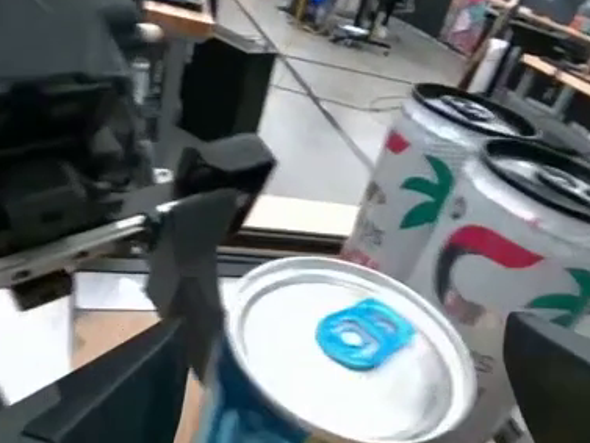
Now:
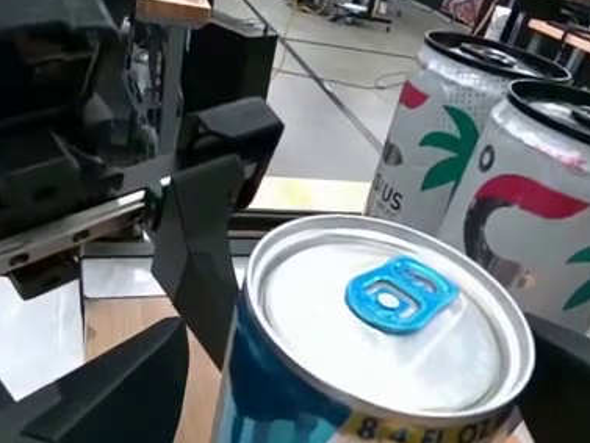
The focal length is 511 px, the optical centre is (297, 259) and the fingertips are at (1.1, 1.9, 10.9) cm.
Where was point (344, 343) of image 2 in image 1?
[309, 375]
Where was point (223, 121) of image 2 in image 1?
[219, 156]
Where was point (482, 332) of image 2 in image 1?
[433, 371]
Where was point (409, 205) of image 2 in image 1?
[389, 241]
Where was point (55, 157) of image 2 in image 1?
[63, 185]
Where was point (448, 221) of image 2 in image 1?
[424, 258]
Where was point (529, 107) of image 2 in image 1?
[497, 166]
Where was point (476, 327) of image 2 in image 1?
[428, 367]
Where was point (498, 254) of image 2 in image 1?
[463, 295]
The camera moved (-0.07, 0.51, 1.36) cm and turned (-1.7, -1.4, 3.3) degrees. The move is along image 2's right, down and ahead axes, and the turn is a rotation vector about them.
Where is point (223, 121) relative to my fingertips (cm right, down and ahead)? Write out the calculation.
In image 1: (219, 156)
Lens distortion: small
Without the rotation = (219, 156) rotated by (1.7, 1.4, -3.3) degrees = (225, 145)
Shift in y = 145 - 121 = 24 px
Pixels from centre = 145 - 259 = -114 px
Depth = (focal length · move down - pixels from centre · move ahead) / shift = (511 · 0.51 - (-114) · 1.36) / 24 = (260.61 - (-155.04)) / 24 = 415.65 / 24 = 17.3 cm
Right of the camera = (x - centre x) · depth / focal length = (223 - 297) · 17.3 / 511 = -2.5 cm
Down from the camera = (y - centre y) · depth / focal length = (121 - 259) · 17.3 / 511 = -4.7 cm
From the fingertips = (right, down, depth) - fingertips = (-2.5, -4.7, 17.3) - (1.1, 1.9, 10.9) = (-3.6, -6.6, 6.4) cm
Is that point where the fingertips would close? no
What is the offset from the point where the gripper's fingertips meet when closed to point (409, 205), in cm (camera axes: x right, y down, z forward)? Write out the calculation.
In image 1: (389, 241)
Lens distortion: small
Without the rotation = (389, 241) rotated by (1.7, 1.4, -3.3) degrees = (400, 220)
Shift in y = 220 - 205 = 15 px
Pixels from centre = 220 - 259 = -39 px
Depth = (focal length · move down - pixels from centre · move ahead) / shift = (511 · 0.51 - (-39) · 1.36) / 15 = (260.61 - (-53.04)) / 15 = 313.65 / 15 = 20.9 cm
Right of the camera = (x - centre x) · depth / focal length = (409 - 297) · 20.9 / 511 = 4.6 cm
Down from the camera = (y - centre y) · depth / focal length = (205 - 259) · 20.9 / 511 = -2.2 cm
From the fingertips = (right, down, depth) - fingertips = (4.6, -2.2, 20.9) - (1.1, 1.9, 10.9) = (3.5, -4.1, 10.0) cm
Is that point where the fingertips would close? no
